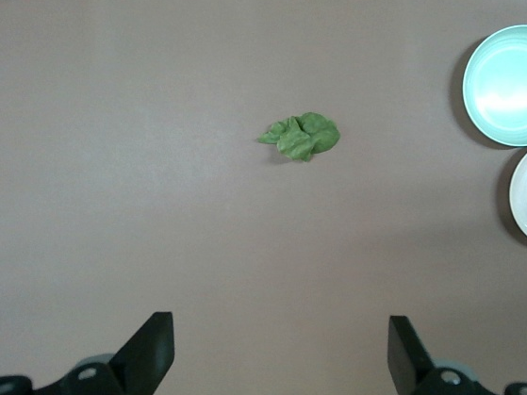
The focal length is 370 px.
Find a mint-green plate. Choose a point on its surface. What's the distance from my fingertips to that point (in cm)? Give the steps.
Where the fingertips would meet: pixel (281, 333), depth ≈ 16.4 cm
Mint-green plate: pixel (522, 83), depth ≈ 62.0 cm
Ahead = object depth - fingertip depth = 62.0 - 16.4 = 45.6 cm
Right of the fingertips ≈ 38.4 cm
Down from the fingertips ≈ -25.4 cm
Distance = √(ahead² + right² + down²) = √(45.6² + 38.4² + (-25.4)²) = 64.8 cm
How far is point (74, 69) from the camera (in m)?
0.62
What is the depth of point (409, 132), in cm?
63.3
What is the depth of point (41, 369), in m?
0.66
